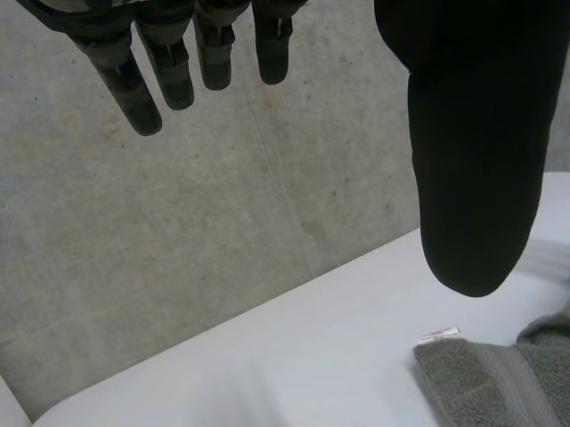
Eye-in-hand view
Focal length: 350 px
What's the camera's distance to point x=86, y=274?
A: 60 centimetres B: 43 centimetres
A
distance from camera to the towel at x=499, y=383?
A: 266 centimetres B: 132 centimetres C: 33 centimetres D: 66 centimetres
C
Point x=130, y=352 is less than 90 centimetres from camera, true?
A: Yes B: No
A
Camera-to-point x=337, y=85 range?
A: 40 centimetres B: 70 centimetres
B
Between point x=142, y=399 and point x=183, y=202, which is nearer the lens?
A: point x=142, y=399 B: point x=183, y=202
A
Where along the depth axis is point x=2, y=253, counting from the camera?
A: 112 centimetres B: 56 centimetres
B
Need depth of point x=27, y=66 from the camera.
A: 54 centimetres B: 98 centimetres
A
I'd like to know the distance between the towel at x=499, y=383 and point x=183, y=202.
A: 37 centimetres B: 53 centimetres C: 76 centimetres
B
